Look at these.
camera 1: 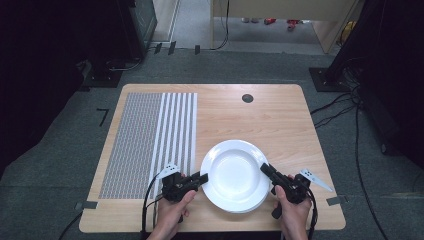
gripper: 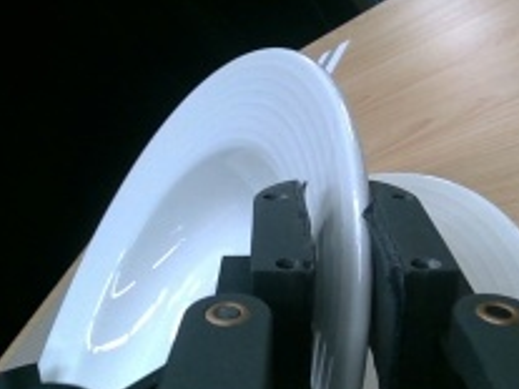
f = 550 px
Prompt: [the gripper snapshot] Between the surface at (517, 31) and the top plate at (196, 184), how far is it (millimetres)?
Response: 220 millimeters

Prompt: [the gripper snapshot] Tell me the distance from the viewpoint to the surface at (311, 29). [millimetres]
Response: 1548 millimeters

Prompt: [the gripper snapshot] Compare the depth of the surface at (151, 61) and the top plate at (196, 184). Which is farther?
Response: the surface at (151, 61)

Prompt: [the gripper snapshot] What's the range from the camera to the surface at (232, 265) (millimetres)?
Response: 88 millimeters

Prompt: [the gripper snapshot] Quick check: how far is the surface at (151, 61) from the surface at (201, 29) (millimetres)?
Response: 166 millimeters

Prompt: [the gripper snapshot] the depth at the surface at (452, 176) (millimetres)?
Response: 254 millimeters

